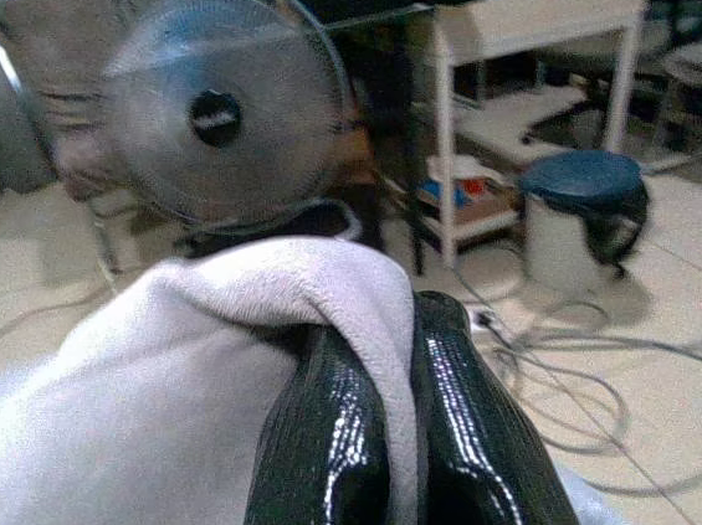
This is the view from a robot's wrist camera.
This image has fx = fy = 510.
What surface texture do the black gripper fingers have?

They are shiny with fine ridges running across them.

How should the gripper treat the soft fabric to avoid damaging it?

Hold it gently without tugging

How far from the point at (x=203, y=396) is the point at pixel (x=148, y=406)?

1.0 cm

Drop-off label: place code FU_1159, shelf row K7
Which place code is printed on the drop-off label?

FU_1159

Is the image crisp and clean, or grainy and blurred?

Grainy and blurred

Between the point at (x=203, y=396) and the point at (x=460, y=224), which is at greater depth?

the point at (x=460, y=224)

